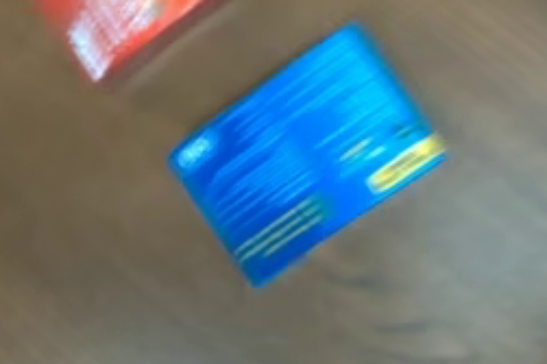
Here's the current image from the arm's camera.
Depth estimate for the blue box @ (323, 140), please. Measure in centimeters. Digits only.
34.7

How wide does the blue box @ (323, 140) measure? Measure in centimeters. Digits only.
8.0

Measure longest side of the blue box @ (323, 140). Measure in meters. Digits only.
0.114

